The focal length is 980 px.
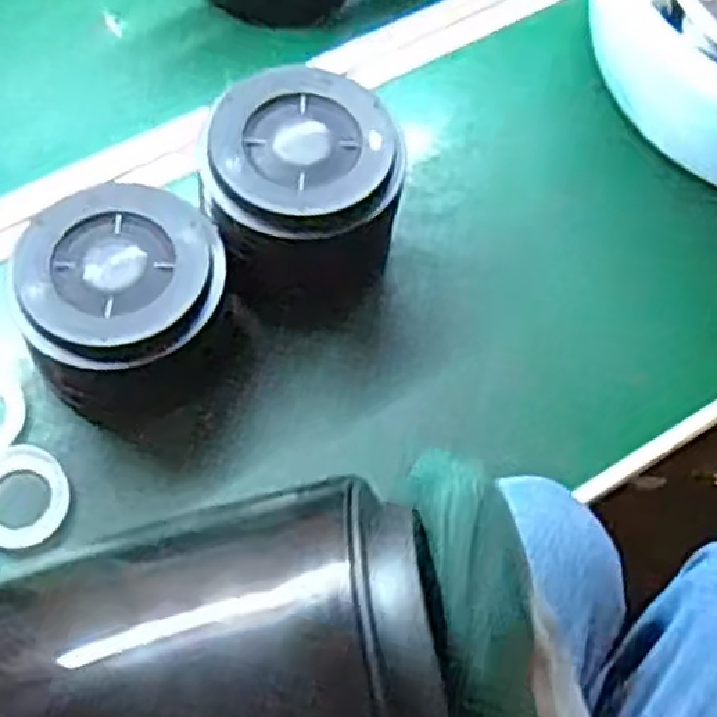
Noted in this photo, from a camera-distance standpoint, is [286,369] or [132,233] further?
[286,369]

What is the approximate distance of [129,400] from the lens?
61.2cm

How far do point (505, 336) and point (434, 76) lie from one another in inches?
8.90

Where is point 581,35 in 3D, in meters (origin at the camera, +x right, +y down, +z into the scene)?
(0.173, -0.251, 0.759)

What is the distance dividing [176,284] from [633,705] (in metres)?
0.324

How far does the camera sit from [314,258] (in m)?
0.647

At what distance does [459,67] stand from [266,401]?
310mm

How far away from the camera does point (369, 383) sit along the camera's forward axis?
2.092 ft

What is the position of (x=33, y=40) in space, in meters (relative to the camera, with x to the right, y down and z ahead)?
(-0.249, -0.243, 0.744)

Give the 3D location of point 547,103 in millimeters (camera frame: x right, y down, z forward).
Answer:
(140, -191, 732)

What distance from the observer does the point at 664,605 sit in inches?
19.14

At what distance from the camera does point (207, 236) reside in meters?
0.572

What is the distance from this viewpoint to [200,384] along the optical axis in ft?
2.044

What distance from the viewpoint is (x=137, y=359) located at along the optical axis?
554 millimetres

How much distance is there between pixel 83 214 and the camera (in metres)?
0.568

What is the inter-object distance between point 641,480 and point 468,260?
18.4 cm

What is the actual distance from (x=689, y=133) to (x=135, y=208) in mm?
371

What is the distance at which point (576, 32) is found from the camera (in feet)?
2.498

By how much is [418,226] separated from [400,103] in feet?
0.361
